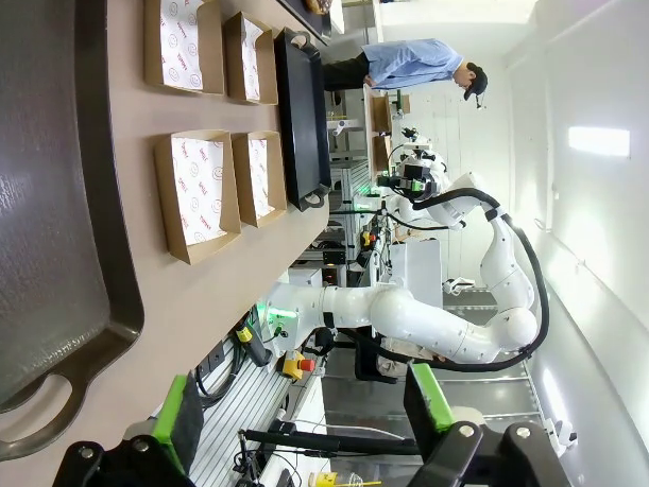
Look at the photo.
1. Compute the depth of the spot at pixel (501, 216) in camera coordinates. Use a full sentence.
Seen from the camera, the spot at pixel (501, 216) lies at a depth of 90.3 centimeters.
2. How far is the spot at pixel (81, 34) to the spot at pixel (500, 37)? Use a full sentence.
Going straight from the spot at pixel (81, 34) to the spot at pixel (500, 37) covers 489.2 centimeters.
3. the camera and the spot at pixel (614, 171) less than 400 centimeters apart? (yes/no)
Yes.
